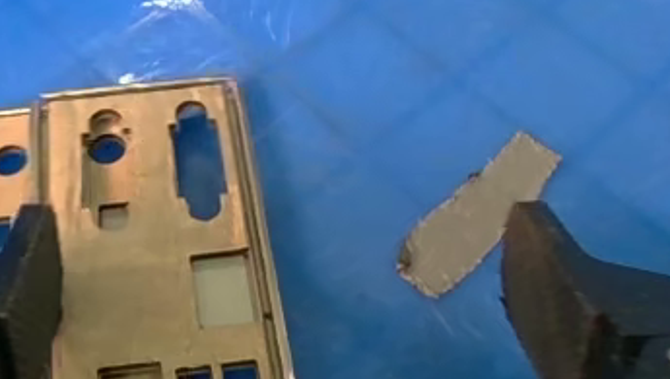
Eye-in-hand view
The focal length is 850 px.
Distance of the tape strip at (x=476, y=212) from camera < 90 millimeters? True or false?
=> False.
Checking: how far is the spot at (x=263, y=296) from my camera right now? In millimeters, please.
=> Its depth is about 176 millimeters.
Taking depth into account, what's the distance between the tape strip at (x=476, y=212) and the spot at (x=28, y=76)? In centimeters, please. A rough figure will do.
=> Approximately 12 centimeters.
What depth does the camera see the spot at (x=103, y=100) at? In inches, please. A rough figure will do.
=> The camera is 8 inches from the spot at (x=103, y=100).
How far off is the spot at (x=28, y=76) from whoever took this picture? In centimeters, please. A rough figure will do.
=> Close to 21 centimeters.
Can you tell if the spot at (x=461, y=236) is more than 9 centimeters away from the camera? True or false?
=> True.
